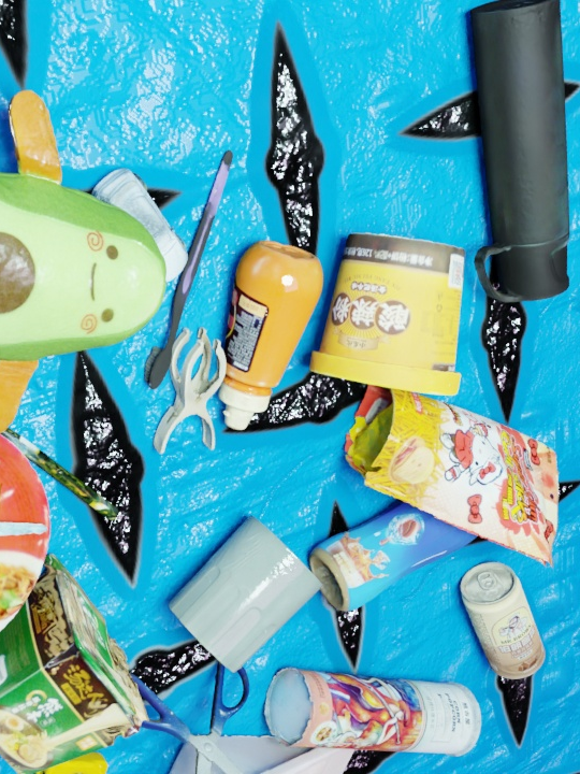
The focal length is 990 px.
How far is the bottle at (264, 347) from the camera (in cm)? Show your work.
Opposite edges: (288, 245), (240, 431)
True size across the line of sight ~ 14.9 cm
Size in pixels = sqrt((288 - 240)**2 + (431 - 245)**2) = 192 px
Depth = focal length * true size / size in pixels = 990 * 14.9 / 192 = 76.8 cm
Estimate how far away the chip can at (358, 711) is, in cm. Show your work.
Opposite edges: (264, 706), (480, 725)
True size across the line of sight ~ 20.7 cm
Size in pixels = sqrt((480 - 264)**2 + (725 - 706)**2) = 217 px
Depth = focal length * true size / size in pixels = 990 * 20.7 / 217 = 94.4 cm
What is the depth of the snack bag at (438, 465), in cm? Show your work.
Opposite edges: (353, 422), (558, 510)
True size across the line of sight ~ 19.5 cm
Size in pixels = sqrt((558 - 353)**2 + (510 - 422)**2) = 223 px
Depth = focal length * true size / size in pixels = 990 * 19.5 / 223 = 86.6 cm
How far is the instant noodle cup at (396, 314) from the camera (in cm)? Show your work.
Opposite edges: (387, 234), (387, 388)
True size across the line of sight ~ 12.2 cm
Size in pixels = 388 - 234 = 154 px
Depth = focal length * true size / size in pixels = 990 * 12.2 / 154 = 78.4 cm
